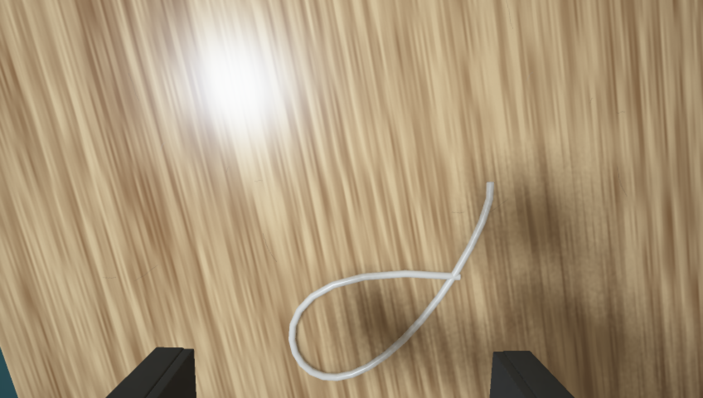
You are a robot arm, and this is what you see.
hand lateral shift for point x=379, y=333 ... Right: 0.020 metres
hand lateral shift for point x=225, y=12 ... Left: 0.065 metres
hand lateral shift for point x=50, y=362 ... Left: 0.182 metres
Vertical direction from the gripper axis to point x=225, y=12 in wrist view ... Up
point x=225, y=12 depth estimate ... 0.212 metres
